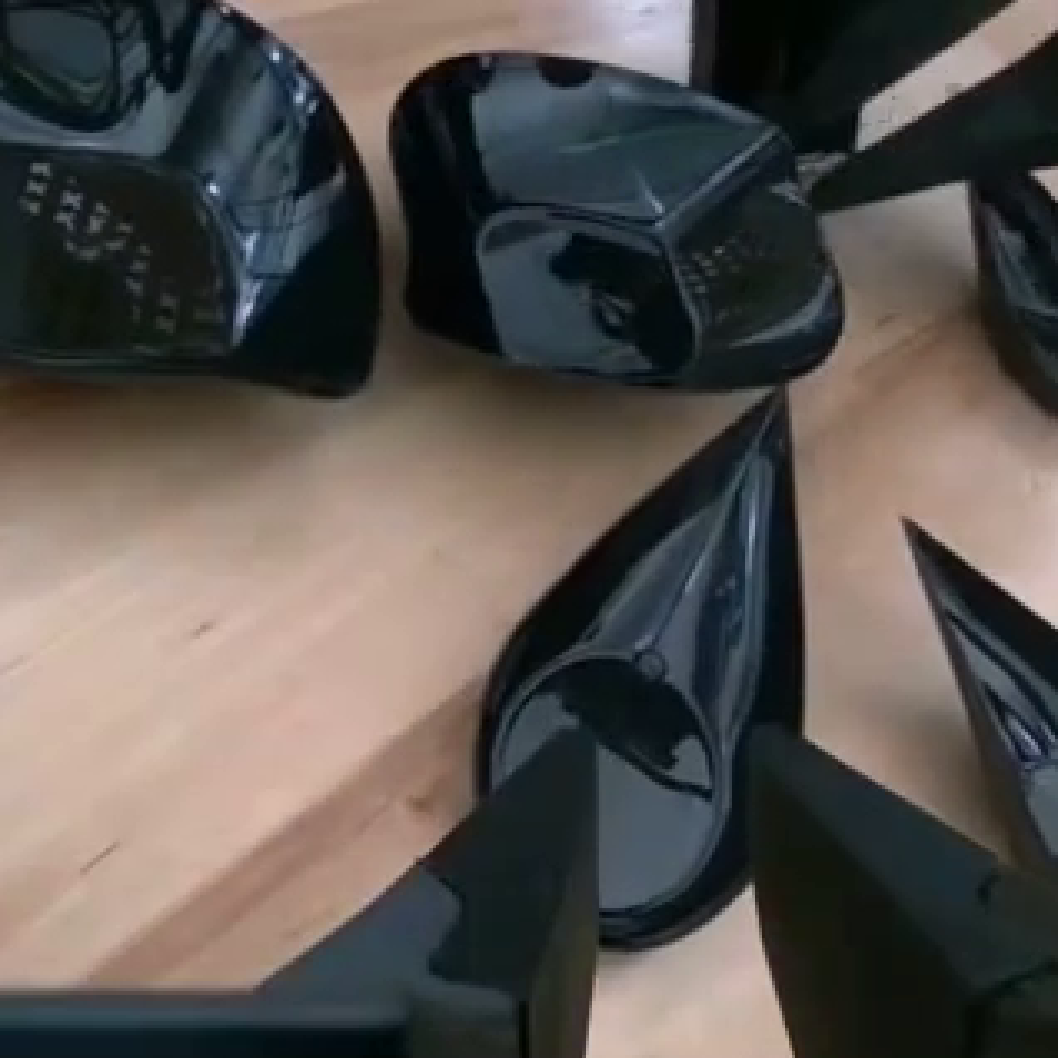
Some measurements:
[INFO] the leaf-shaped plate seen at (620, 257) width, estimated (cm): 8.6
